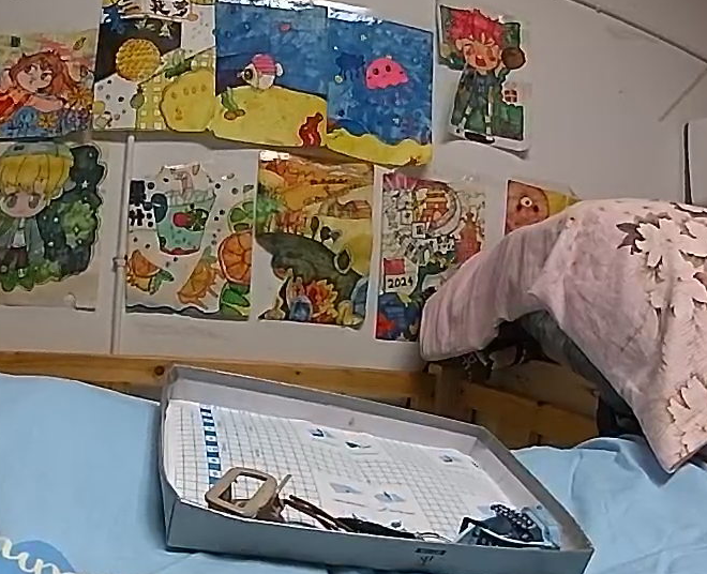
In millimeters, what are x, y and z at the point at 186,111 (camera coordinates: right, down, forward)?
(-336, -387, 1357)

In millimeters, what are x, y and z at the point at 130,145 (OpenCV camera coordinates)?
(-451, -315, 1321)

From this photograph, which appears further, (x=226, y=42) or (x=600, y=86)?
(x=600, y=86)

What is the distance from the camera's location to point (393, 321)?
1.48 metres

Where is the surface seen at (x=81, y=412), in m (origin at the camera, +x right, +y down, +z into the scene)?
(-0.214, 0.096, 0.484)

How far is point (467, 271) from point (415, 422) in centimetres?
71.0

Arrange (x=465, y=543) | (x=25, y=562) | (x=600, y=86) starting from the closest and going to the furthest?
1. (x=25, y=562)
2. (x=465, y=543)
3. (x=600, y=86)

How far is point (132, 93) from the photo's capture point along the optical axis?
1.32m

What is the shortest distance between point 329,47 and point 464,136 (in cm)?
36.9

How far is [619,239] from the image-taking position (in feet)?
2.96

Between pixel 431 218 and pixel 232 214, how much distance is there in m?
0.45

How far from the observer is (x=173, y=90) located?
1.35 metres

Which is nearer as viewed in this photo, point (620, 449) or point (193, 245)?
point (620, 449)

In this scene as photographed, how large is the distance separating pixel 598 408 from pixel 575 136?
958 millimetres

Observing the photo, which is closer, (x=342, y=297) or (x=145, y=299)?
(x=145, y=299)

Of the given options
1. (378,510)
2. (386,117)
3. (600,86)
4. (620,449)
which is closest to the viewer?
(378,510)

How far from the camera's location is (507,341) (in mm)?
1201

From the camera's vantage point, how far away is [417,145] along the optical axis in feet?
4.95

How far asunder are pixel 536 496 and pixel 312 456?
222 millimetres

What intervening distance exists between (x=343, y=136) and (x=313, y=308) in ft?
1.29

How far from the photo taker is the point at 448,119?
1.53m

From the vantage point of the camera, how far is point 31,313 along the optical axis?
125.2 centimetres

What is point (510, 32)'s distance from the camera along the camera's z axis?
5.244ft
